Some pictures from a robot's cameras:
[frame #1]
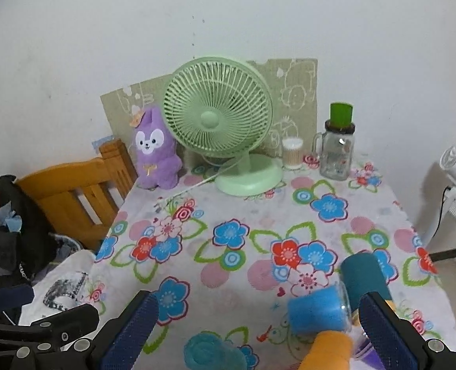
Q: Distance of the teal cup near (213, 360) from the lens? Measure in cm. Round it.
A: About 22 cm.
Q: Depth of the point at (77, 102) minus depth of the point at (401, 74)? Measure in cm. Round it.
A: About 12 cm.
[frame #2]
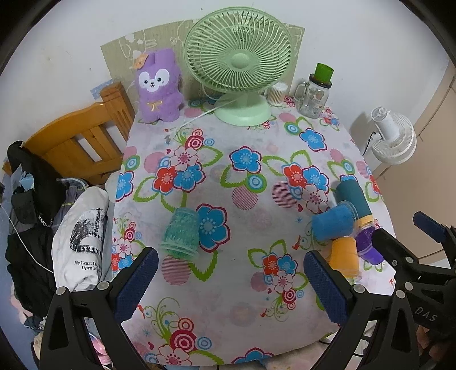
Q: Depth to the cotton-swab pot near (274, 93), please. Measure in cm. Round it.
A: About 46 cm.
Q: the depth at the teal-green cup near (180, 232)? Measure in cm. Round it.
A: About 27 cm.
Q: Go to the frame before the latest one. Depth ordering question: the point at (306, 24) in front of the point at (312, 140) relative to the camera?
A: Yep.
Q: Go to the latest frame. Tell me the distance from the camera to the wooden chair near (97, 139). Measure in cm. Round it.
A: About 51 cm.
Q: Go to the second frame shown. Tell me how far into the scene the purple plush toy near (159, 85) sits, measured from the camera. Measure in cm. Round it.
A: About 36 cm.
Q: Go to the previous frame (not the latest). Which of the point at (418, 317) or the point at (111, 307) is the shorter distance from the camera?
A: The point at (418, 317).
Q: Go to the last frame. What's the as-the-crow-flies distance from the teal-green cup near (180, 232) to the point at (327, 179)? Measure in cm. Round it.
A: About 36 cm.
